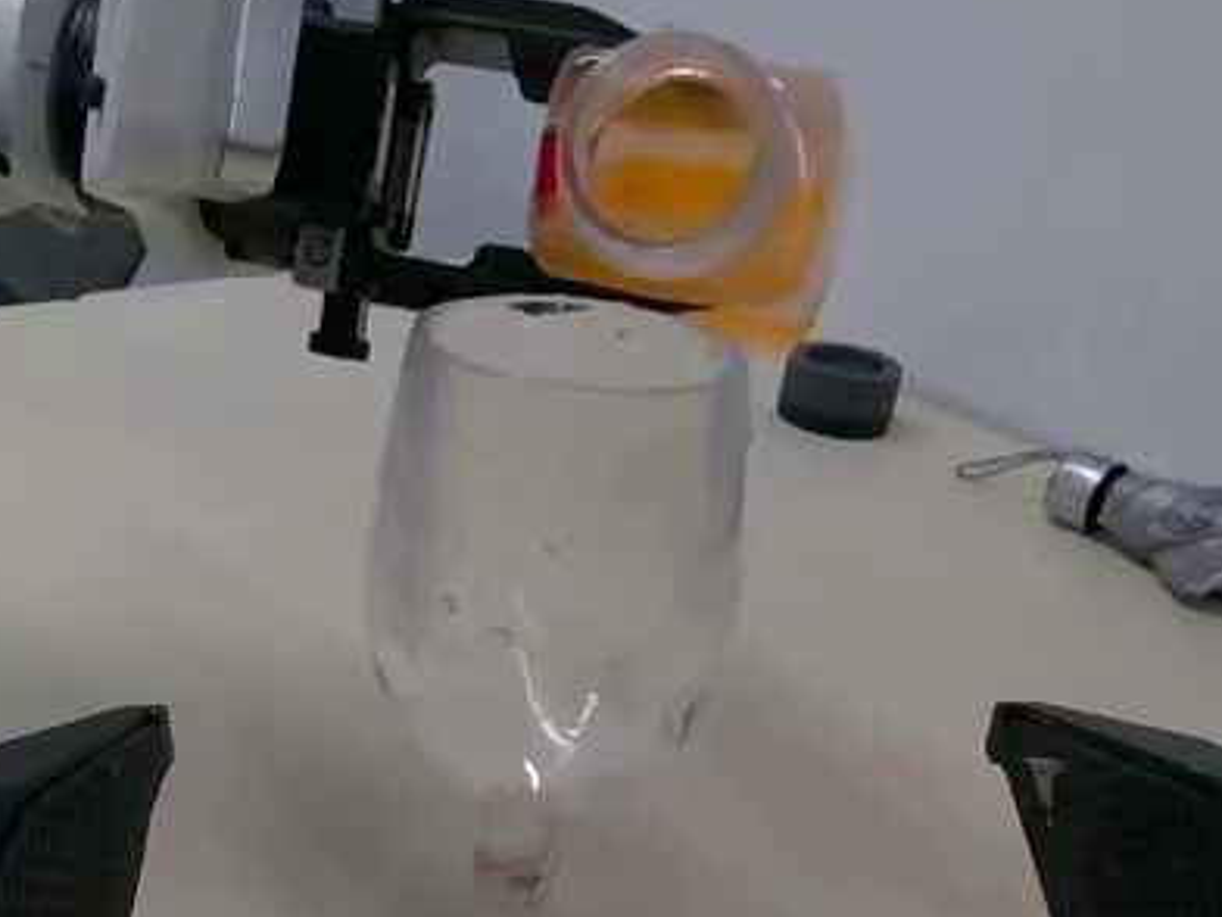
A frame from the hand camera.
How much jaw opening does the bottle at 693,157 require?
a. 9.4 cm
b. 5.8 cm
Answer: b
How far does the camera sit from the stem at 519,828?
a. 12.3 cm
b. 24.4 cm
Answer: b
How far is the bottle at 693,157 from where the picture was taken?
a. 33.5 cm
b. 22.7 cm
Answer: b
